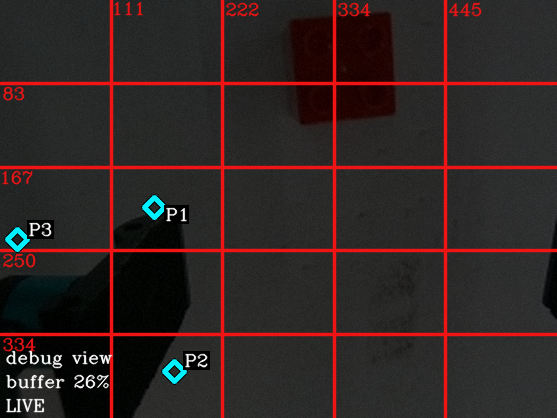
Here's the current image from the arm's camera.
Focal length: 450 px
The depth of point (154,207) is 7 in.
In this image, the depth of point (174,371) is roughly 8 in.
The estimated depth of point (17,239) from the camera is 7 in.
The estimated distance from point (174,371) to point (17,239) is 3 in.
